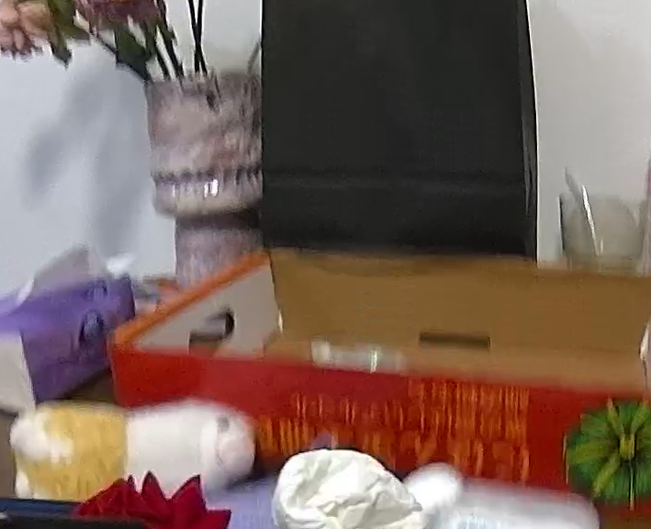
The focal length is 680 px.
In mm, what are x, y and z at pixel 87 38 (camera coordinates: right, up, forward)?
(-245, 246, 663)

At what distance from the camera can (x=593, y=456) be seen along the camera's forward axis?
29.6cm

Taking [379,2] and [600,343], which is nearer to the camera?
[600,343]

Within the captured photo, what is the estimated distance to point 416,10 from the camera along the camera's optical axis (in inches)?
22.69

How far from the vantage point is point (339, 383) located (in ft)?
1.094

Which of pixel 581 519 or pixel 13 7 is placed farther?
pixel 13 7

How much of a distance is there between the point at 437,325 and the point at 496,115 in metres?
0.184

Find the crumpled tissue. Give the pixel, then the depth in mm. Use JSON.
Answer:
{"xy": [341, 516], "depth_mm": 133}

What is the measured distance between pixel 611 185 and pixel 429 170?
7.64 inches

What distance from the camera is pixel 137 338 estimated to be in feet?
1.334

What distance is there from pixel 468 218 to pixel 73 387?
0.354 metres

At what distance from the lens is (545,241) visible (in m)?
0.670

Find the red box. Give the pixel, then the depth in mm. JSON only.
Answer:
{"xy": [510, 433], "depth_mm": 309}

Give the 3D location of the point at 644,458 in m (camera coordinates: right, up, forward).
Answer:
(0.150, -0.086, 0.287)

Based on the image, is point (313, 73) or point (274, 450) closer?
point (274, 450)

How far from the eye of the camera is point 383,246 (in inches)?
24.64

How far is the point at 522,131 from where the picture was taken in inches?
21.46

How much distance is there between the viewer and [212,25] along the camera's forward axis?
77.2 cm
